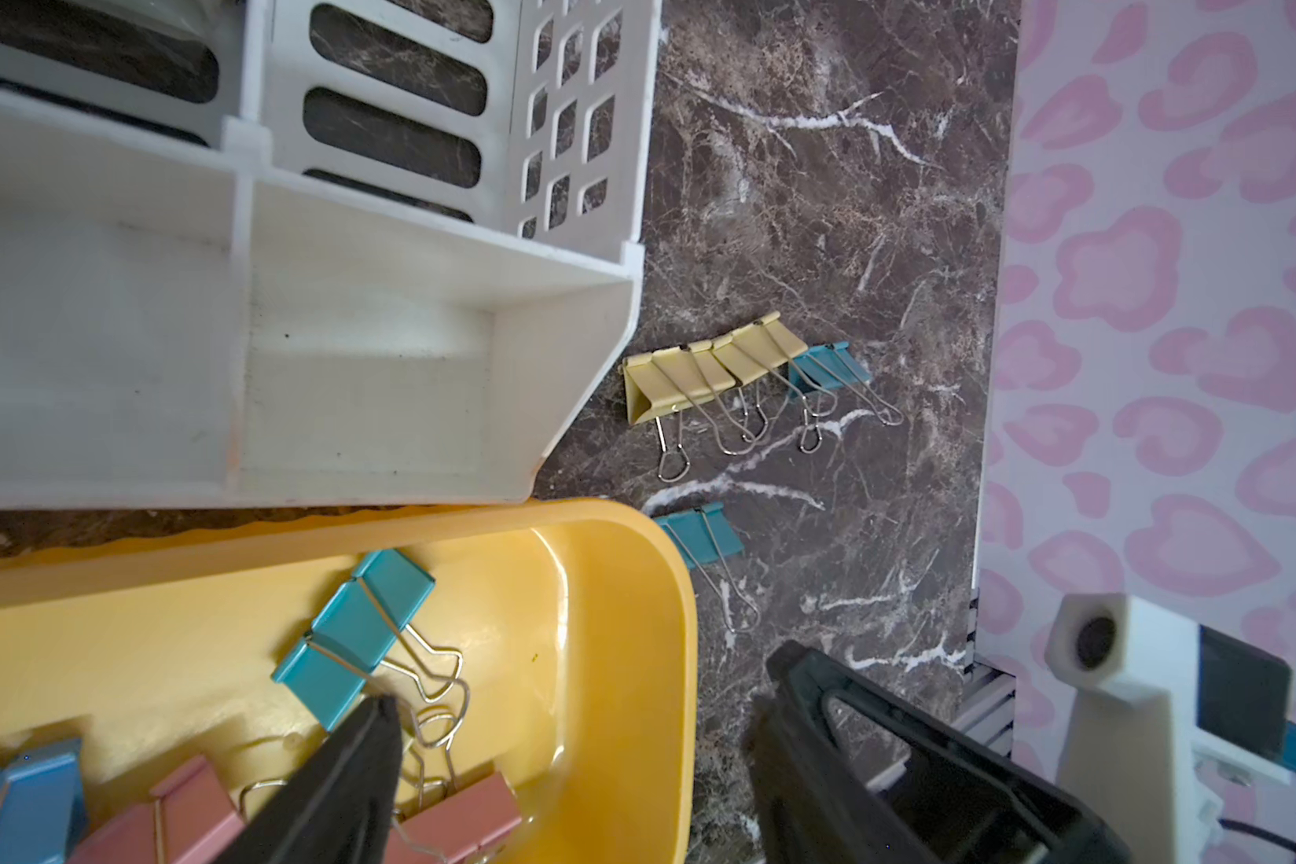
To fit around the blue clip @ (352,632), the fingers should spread 2.6 cm.
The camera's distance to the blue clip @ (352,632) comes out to 17.1 cm.
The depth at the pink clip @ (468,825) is 19.6 cm.
